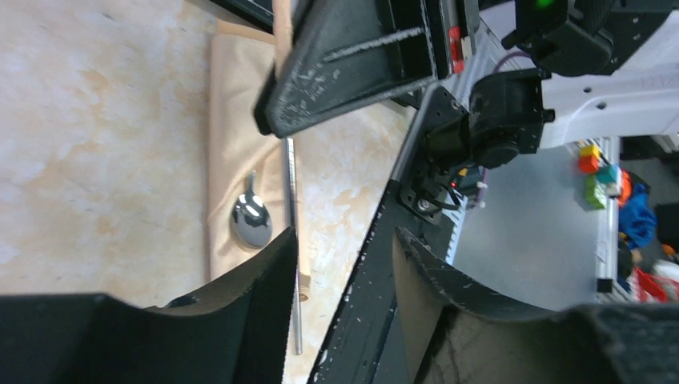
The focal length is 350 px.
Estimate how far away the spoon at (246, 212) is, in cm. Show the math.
Real size: about 3.0 cm
Edges: (231, 218), (265, 206)
Apparent size = sqrt((265 - 231)^2 + (218 - 206)^2) = 36 px
Distance = focal length * real size / apparent size = 350 * 3.0 / 36 = 29.2 cm
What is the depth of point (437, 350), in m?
0.075
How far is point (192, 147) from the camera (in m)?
0.293
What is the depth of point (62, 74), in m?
0.251
